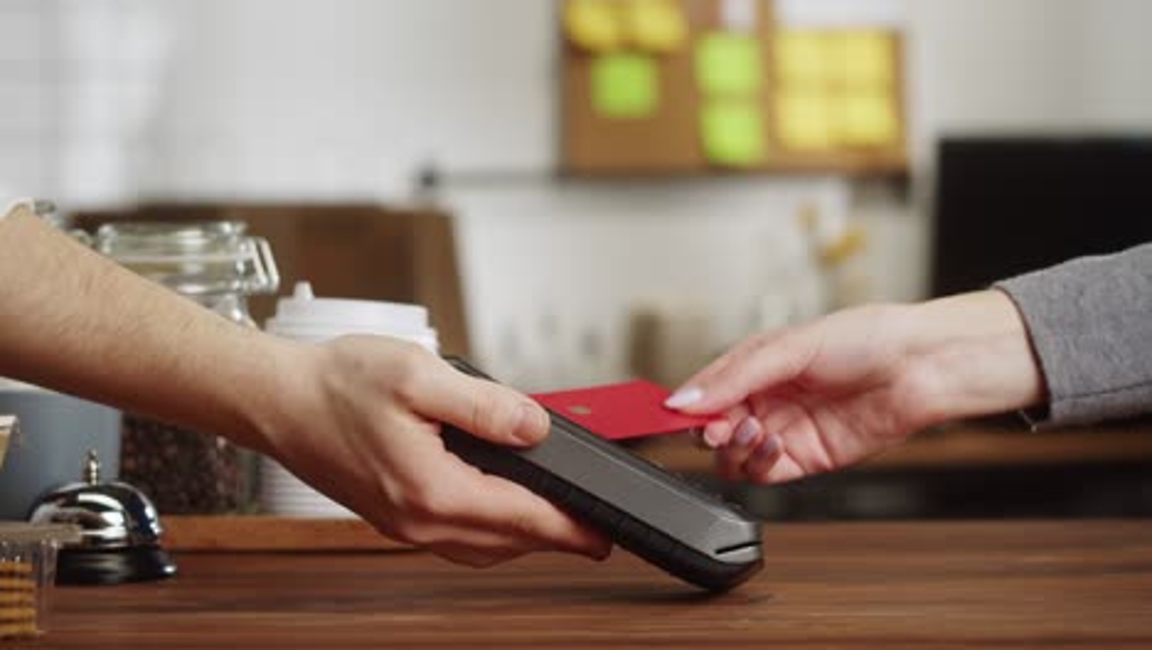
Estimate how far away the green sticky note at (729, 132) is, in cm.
448.8
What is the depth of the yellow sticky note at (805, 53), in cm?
452.7
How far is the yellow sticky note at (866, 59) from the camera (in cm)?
453.9
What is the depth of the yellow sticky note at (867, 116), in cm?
454.3
